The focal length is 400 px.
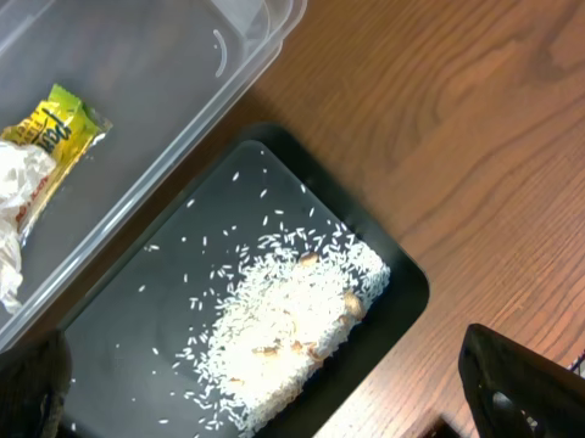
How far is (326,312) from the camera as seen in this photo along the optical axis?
31.8 cm

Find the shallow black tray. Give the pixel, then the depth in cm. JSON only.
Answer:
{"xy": [393, 288], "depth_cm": 33.1}

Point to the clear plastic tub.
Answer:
(238, 73)

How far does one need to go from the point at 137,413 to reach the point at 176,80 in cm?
24.5

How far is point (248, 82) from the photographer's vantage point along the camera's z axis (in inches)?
11.04

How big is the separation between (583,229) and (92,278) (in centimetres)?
43.2

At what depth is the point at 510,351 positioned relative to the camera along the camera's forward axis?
8.2 centimetres

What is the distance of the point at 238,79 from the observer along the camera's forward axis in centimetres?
27.7

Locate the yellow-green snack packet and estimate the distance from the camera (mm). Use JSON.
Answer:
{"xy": [60, 127], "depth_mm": 233}

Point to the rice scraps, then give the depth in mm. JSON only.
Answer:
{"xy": [285, 318], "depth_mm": 309}

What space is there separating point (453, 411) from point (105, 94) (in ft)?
1.308

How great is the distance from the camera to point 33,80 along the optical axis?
0.785 ft

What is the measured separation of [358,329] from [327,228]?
0.088 m

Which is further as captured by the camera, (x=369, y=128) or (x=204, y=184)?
(x=369, y=128)

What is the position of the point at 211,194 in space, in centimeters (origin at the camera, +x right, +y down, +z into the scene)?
(-5.9, -1.8, 28.2)

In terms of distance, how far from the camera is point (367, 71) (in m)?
0.308

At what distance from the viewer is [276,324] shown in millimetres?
308

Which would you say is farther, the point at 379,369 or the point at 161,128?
the point at 379,369

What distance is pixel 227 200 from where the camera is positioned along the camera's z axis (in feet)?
0.938

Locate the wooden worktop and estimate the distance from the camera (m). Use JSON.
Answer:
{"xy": [480, 146], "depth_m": 0.348}

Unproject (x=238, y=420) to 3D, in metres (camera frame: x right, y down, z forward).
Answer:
(-0.044, 0.160, 0.311)

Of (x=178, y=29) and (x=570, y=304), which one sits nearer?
(x=178, y=29)
